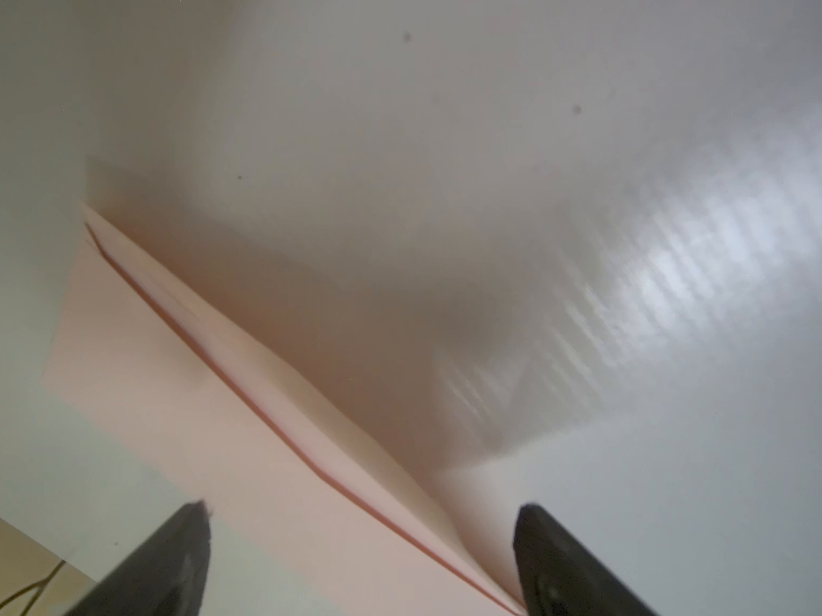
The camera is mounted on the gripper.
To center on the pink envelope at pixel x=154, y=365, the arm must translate left.
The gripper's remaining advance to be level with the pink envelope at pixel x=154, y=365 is 50 millimetres.
